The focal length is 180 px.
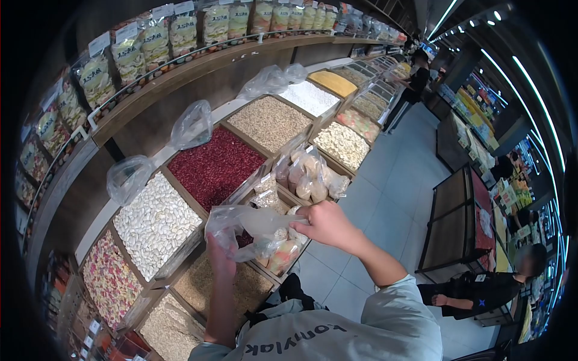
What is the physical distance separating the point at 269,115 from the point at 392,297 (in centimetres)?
87.0

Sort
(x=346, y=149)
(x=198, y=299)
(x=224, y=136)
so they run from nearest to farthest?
1. (x=198, y=299)
2. (x=224, y=136)
3. (x=346, y=149)

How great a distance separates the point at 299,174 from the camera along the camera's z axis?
0.888m

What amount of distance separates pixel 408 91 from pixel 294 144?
2.531 meters

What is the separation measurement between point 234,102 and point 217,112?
109 mm

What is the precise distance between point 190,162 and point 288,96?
65.6cm

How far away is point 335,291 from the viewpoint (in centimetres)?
155.0

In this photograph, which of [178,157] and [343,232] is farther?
[178,157]

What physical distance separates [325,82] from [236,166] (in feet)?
2.807

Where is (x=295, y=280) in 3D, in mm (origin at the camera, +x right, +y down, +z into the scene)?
(-22, 708, 1370)

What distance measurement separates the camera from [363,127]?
49.73 inches

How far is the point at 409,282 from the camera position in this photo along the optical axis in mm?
343

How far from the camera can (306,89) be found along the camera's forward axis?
3.505 feet

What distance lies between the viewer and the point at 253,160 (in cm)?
72.4

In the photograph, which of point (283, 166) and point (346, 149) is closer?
point (283, 166)

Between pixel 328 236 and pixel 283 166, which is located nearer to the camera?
pixel 328 236

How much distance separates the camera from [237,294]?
622 mm

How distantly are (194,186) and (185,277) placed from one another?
14.88 inches

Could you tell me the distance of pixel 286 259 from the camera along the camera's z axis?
2.298ft

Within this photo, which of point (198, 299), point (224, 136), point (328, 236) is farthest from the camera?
point (224, 136)

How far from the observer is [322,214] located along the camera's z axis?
337 millimetres

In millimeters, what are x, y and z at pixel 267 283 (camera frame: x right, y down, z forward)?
(-123, 366, 669)

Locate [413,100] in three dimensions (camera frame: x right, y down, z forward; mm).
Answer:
(1792, -1434, 2183)
